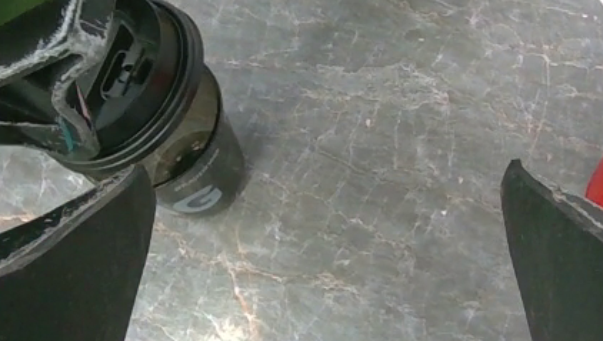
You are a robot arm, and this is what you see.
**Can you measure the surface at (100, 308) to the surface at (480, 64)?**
It's about 35.0 centimeters.

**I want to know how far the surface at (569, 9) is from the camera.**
41.7 centimeters.

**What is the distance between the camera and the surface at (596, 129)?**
Somewhere near 38.3 centimeters.

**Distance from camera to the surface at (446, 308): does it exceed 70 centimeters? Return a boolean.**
False

